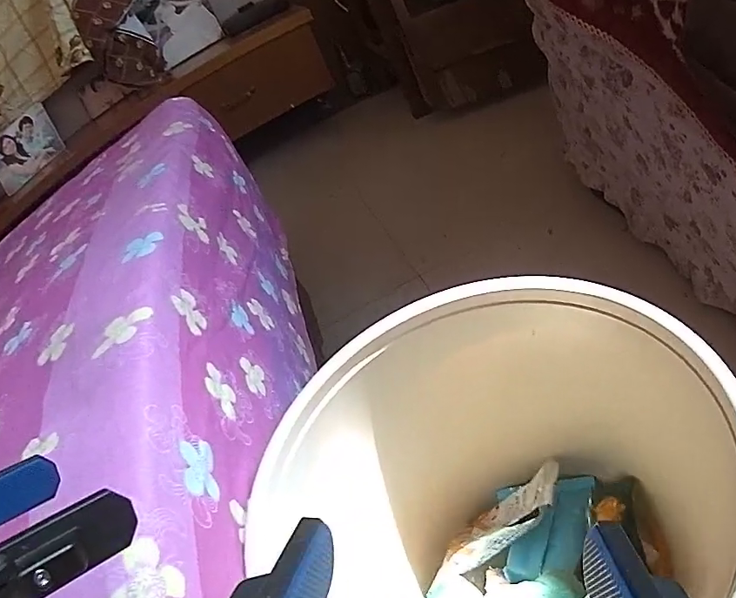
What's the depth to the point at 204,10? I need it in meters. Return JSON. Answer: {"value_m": 1.473}
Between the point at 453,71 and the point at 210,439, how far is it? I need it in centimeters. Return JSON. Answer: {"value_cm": 123.0}
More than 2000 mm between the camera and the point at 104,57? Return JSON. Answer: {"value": false}
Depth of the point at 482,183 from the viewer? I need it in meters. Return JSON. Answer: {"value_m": 1.066}
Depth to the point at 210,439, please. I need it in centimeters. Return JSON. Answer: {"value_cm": 28.5}
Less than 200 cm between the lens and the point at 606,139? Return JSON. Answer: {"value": true}
